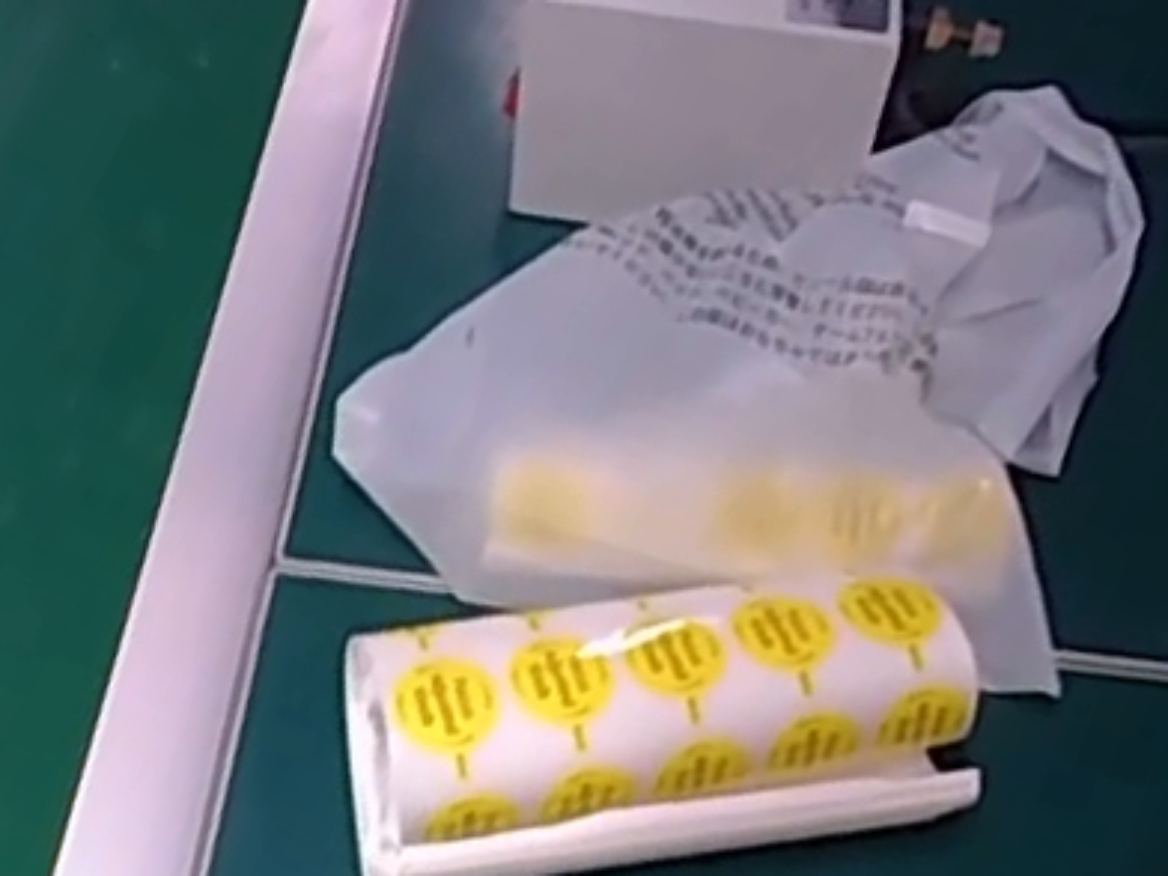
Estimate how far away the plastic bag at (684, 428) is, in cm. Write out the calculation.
Endpoints: (345, 391), (1091, 391)
True size ≈ 25.3 cm
Apparent size = 1091 − 345 = 746 px
Focal length ≈ 1720 px
Depth = focal length × true size ÷ apparent size = 1720 × 25.3 ÷ 746 = 58.3 cm
